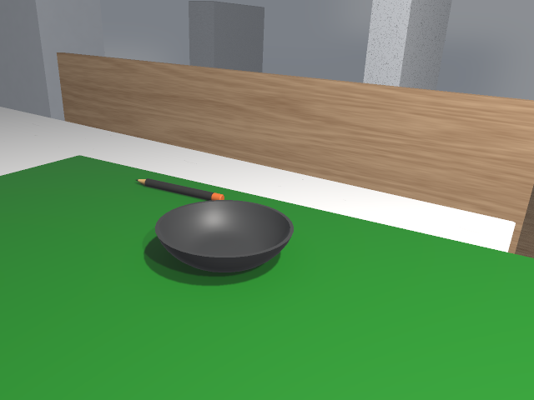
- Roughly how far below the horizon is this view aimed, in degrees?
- ~21 deg.
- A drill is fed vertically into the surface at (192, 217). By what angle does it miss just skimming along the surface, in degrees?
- ~35 deg.
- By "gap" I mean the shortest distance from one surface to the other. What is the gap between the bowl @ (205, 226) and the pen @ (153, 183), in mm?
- ~68 mm.
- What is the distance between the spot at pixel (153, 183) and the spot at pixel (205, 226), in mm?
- ~146 mm.
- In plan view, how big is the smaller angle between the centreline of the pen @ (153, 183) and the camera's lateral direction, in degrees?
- ~26 deg.
